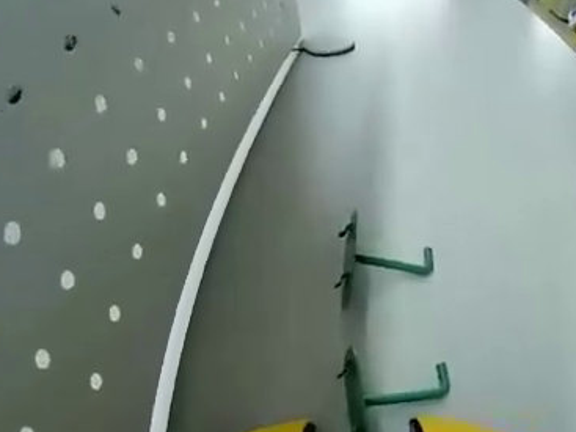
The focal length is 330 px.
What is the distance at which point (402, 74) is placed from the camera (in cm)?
25.9

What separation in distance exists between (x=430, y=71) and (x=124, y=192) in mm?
263

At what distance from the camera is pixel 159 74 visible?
127mm

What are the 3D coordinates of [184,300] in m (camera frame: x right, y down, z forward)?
(-0.053, 0.040, 0.157)

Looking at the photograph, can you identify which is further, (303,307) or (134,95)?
(303,307)

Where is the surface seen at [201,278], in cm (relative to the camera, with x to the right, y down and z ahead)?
(-4.6, 3.1, 16.9)

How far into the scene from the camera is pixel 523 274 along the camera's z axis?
132mm

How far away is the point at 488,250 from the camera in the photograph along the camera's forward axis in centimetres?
14.4

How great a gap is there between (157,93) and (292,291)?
0.109 m

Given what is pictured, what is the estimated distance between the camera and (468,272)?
0.140 metres

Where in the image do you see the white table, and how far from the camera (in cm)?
[528, 200], 15.8 cm

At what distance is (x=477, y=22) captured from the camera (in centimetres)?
34.2

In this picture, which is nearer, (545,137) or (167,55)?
(167,55)

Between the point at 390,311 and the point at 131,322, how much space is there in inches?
4.36

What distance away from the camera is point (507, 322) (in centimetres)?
12.0

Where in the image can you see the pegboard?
(57, 200)

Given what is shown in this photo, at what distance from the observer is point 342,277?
0.149 metres

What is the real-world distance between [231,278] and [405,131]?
0.146 metres

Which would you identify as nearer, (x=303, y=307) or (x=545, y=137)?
(x=303, y=307)
